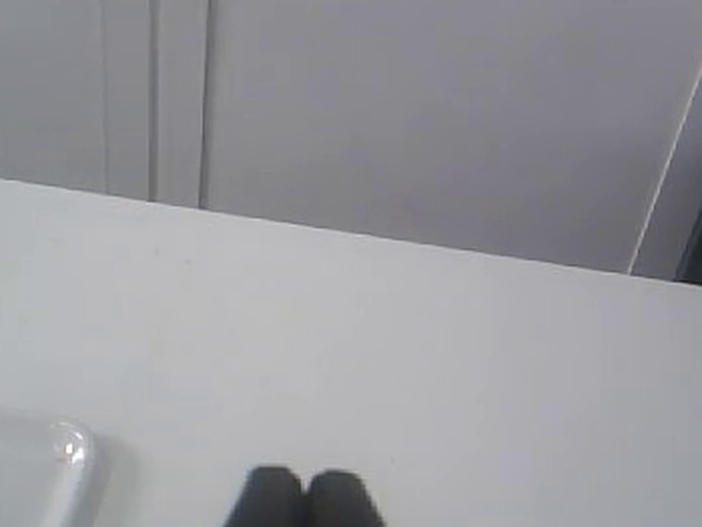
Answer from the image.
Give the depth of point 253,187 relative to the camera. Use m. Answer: 1.100 m
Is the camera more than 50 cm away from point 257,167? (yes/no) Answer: yes
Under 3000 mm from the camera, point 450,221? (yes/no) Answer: yes
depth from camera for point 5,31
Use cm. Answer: 102.5 cm
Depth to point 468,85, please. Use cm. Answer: 99.6 cm
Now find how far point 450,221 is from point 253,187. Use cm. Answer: 22.1 cm
